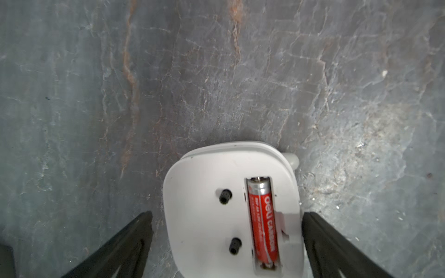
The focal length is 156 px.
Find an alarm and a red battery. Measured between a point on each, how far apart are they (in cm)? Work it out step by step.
Alarm: pixel (216, 199), depth: about 10.0 cm
Red battery: pixel (263, 222), depth: about 9.3 cm
Gap across the image: about 3.1 cm
Depth gap = 10.0 - 9.3 = 0.7 cm
Distance = sqrt(gap across the image^2 + depth gap^2) = sqrt(3.1^2 + 0.7^2) = 3.2 cm
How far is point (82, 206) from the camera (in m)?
0.18
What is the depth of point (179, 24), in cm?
13.4
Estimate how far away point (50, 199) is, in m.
0.19
